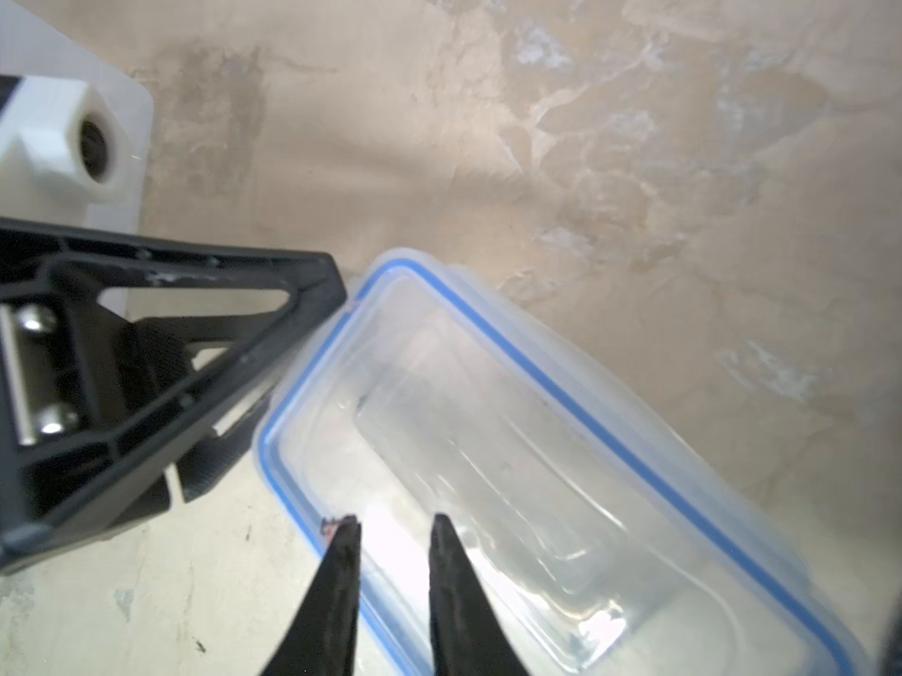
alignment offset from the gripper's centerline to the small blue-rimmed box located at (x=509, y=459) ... right by 4.2 cm; down by 2.3 cm
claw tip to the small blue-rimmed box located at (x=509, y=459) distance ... 7.0 cm
